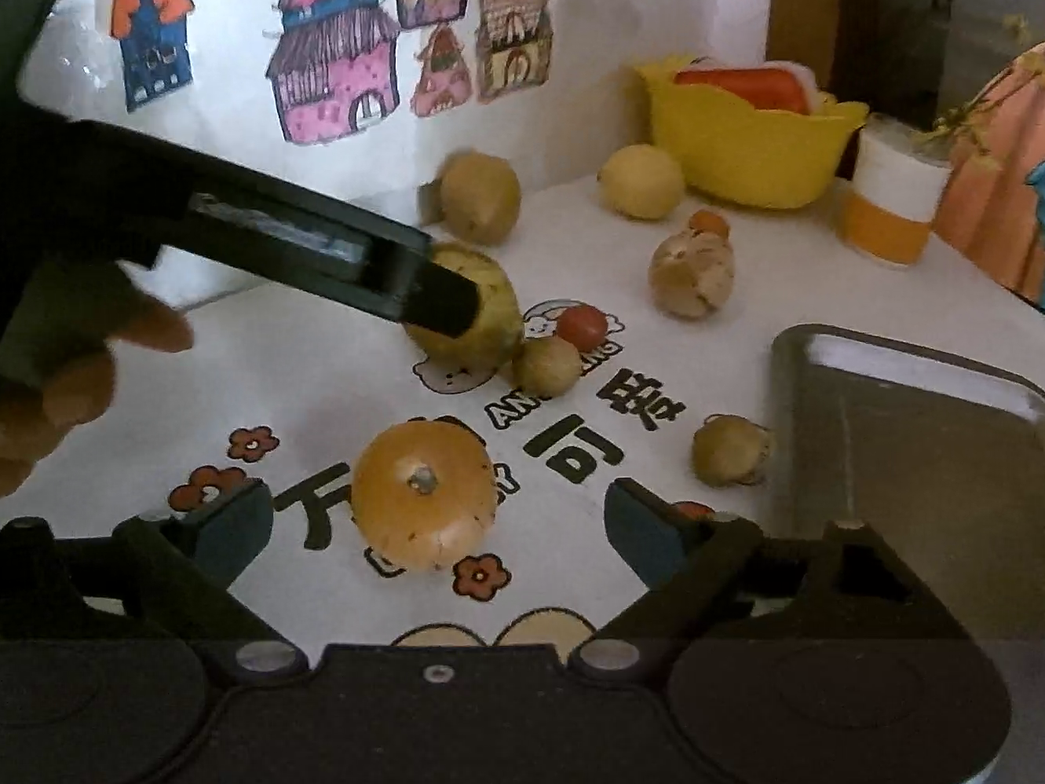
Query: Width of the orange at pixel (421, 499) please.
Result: About 4.6 cm
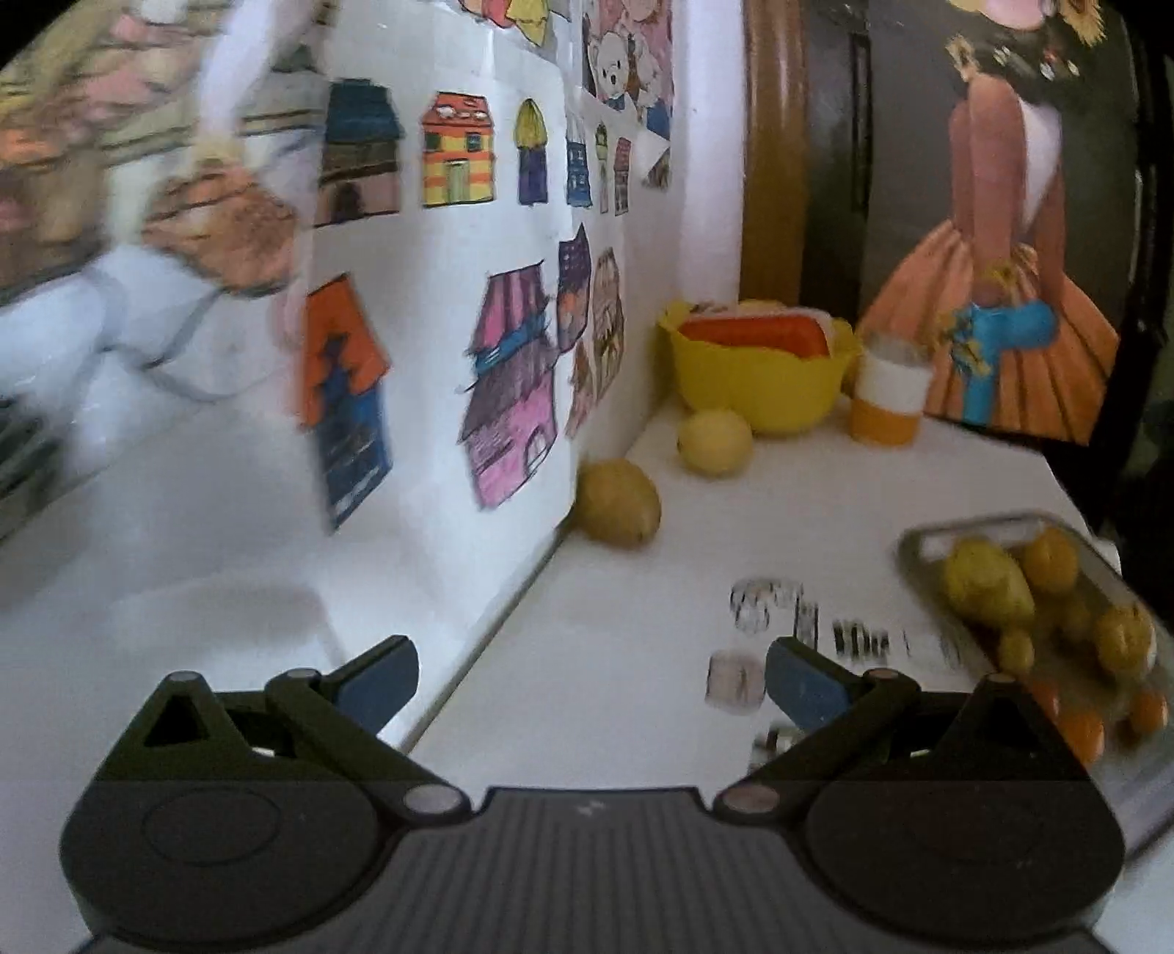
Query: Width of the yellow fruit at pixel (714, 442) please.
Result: About 6.4 cm
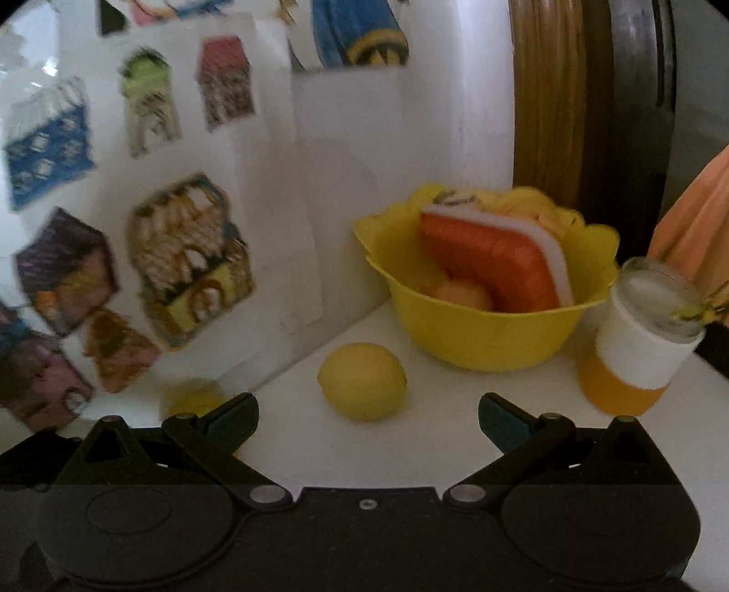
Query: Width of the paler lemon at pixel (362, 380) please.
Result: About 5.9 cm
